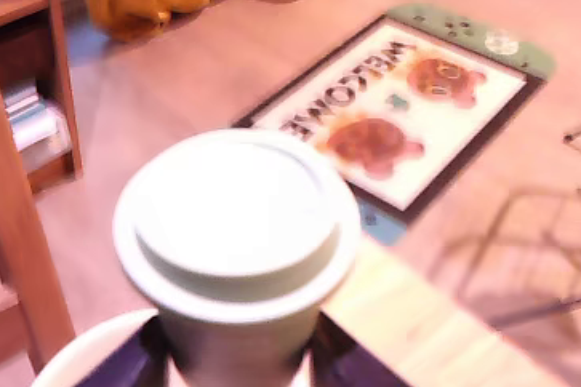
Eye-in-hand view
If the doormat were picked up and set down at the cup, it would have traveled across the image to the left.
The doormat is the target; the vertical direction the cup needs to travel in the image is up.
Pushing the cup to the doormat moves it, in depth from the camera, farther
